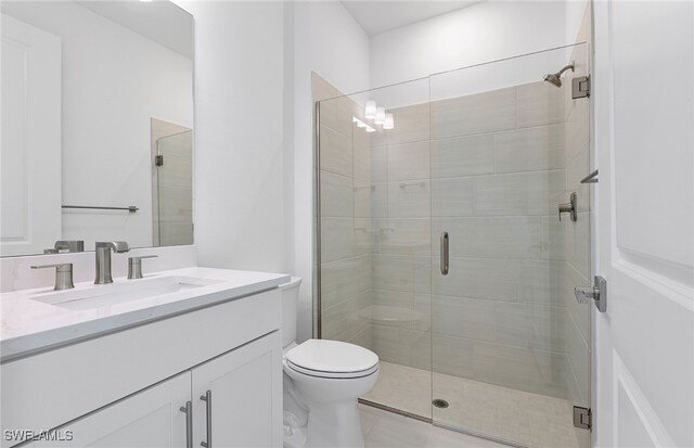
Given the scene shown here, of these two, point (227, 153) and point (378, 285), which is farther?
point (378, 285)

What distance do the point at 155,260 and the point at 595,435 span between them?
2.03 m

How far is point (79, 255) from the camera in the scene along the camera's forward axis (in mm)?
1336

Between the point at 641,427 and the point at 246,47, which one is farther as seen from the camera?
the point at 246,47

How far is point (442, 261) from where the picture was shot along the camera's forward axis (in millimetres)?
2014

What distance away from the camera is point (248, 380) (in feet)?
3.99

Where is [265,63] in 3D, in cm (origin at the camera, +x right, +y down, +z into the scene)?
(-46, -91, 195)

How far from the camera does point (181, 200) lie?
5.92 feet

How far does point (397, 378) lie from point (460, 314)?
588mm

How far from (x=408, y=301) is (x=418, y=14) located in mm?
2068

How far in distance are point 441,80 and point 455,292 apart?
126 cm

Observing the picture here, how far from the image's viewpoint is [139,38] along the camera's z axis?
5.15ft

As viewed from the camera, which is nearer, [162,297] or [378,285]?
[162,297]

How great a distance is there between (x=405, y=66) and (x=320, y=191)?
1.31 meters

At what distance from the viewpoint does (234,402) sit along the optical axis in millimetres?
1160

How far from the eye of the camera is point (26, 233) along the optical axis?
1.21 m

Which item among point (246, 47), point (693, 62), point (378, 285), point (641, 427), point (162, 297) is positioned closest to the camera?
point (693, 62)

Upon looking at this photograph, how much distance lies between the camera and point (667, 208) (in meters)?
0.36

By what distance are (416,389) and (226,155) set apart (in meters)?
1.77

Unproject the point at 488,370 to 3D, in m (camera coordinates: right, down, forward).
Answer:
(0.80, 0.83, 1.94)

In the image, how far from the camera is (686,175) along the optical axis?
1.03 feet

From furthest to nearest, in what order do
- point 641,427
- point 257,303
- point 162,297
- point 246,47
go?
point 246,47 → point 257,303 → point 162,297 → point 641,427

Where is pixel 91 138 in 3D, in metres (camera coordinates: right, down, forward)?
(-1.05, -0.35, 1.41)
